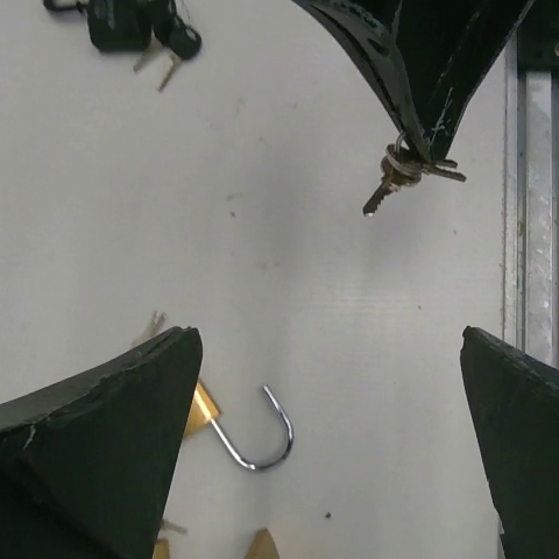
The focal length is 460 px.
Operator: In the camera image, which side of the hand is the key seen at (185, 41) on: right or left?
Robot: left
Operator: Does the hand show up to the right of the black padlock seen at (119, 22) in the frame? Return a boolean.
Robot: True
